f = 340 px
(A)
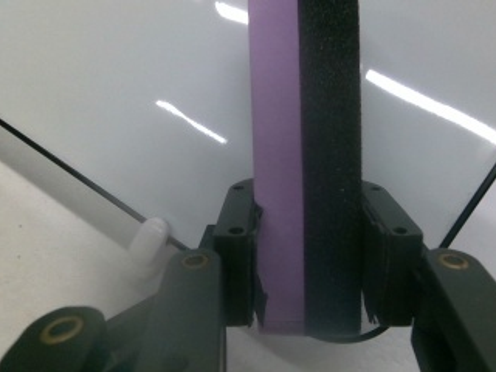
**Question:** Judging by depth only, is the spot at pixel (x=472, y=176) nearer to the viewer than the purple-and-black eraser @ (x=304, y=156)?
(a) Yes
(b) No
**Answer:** b

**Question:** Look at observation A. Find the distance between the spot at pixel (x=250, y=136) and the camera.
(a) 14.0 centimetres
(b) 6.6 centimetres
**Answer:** a

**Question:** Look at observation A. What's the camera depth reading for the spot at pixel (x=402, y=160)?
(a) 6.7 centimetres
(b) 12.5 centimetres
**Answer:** b

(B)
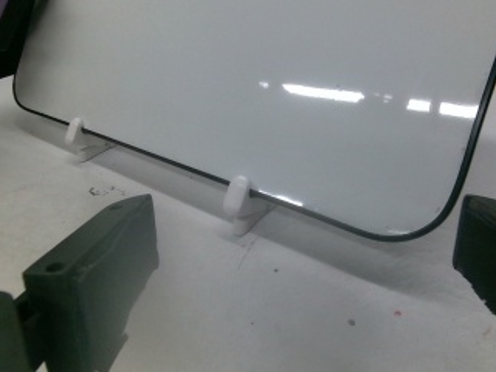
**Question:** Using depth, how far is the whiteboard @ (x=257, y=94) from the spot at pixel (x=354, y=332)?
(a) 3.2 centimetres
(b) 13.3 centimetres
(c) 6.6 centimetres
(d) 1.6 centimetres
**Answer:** b

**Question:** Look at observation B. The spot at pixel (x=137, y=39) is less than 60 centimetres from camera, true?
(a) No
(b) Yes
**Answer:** b

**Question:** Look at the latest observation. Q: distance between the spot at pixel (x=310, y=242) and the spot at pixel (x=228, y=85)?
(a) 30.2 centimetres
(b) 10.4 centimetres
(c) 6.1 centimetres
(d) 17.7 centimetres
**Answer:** b

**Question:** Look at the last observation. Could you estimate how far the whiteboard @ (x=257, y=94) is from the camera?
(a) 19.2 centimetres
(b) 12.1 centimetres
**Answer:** a

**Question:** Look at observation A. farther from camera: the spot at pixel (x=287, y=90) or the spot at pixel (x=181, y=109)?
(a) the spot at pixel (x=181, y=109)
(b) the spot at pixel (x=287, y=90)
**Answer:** a

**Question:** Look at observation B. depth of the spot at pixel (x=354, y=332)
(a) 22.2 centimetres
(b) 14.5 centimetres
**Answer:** b

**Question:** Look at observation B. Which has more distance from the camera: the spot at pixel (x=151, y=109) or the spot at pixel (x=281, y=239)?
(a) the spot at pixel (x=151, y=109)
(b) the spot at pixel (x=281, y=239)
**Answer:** a

